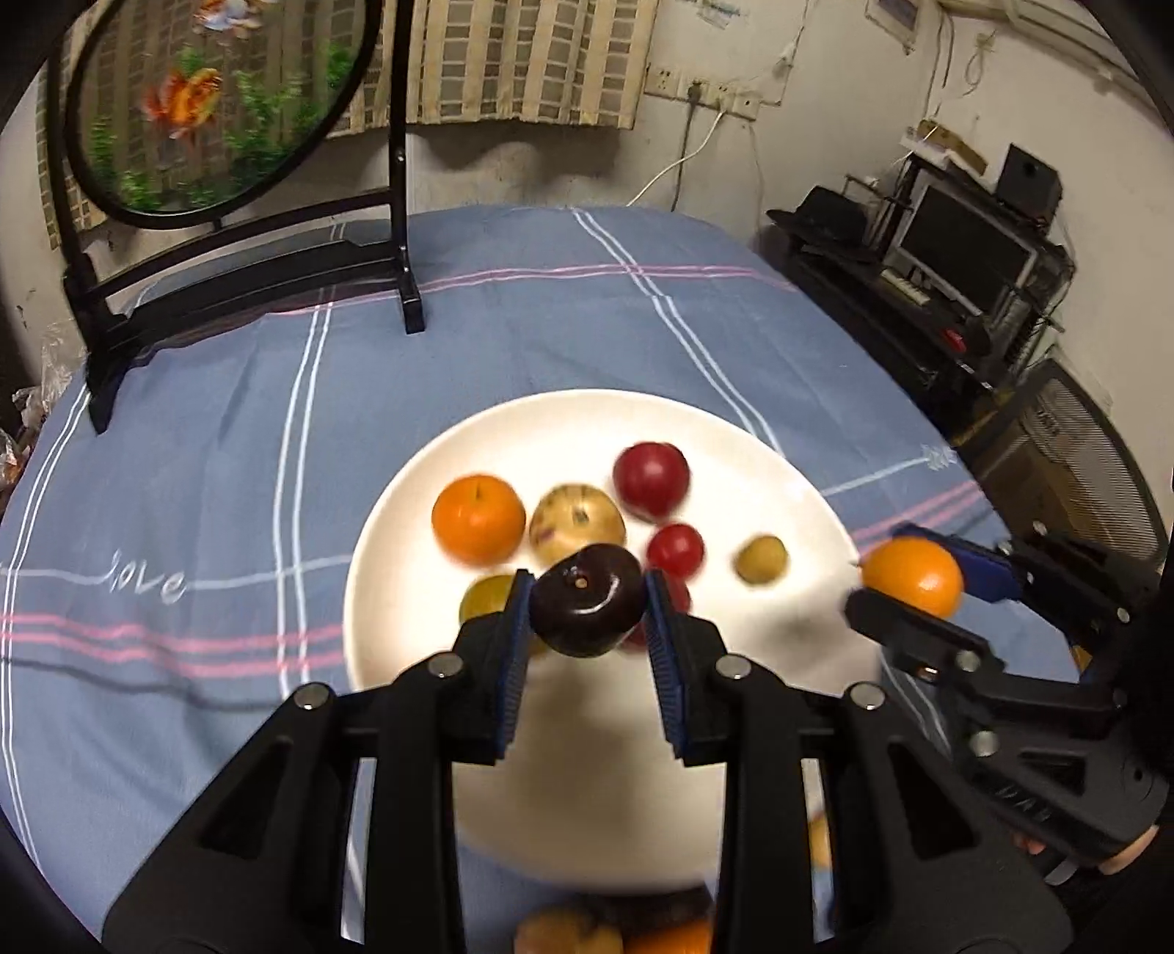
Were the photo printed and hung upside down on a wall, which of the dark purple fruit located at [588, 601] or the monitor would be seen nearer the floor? the monitor
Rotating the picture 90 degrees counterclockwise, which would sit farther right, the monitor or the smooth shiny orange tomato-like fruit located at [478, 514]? the smooth shiny orange tomato-like fruit
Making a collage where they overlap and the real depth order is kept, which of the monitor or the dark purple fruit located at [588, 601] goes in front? the dark purple fruit
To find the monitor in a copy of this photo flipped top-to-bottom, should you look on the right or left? right
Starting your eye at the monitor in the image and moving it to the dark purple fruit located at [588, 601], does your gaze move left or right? left
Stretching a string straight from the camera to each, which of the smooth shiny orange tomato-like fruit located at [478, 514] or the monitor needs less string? the smooth shiny orange tomato-like fruit
